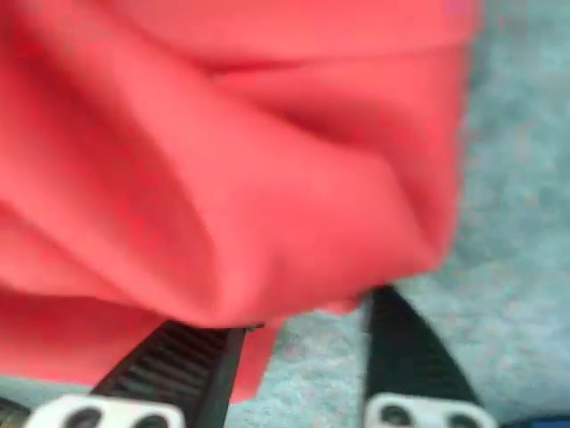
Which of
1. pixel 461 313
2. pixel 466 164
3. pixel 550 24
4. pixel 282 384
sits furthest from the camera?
pixel 282 384

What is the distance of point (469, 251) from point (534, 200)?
0.022 m

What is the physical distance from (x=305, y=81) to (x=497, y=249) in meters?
0.072

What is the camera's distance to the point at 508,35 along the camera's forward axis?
0.077 m

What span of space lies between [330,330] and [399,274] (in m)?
0.046

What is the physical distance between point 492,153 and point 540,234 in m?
0.031

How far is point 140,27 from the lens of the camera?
82 mm

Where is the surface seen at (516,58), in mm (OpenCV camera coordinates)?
(46, -30, 80)

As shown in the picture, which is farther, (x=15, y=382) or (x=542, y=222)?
(x=15, y=382)

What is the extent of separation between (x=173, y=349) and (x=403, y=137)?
7.0 cm

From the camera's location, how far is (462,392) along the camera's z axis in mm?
80

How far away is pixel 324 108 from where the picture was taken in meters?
0.087

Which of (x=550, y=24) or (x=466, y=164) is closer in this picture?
(x=550, y=24)

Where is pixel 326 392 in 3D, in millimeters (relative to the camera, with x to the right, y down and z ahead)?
(20, 80, 177)

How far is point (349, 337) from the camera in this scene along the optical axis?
5.79 inches

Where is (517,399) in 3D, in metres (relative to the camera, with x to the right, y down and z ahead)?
(0.096, 0.077, 0.164)

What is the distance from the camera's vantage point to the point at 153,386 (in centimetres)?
8.1

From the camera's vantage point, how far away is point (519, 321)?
129 millimetres

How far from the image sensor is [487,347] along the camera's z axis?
141 millimetres

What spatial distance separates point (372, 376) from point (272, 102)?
0.202 feet

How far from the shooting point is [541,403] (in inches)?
6.44

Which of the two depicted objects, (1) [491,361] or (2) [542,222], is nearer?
(2) [542,222]

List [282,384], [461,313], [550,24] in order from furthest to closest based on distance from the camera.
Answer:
[282,384] > [461,313] > [550,24]
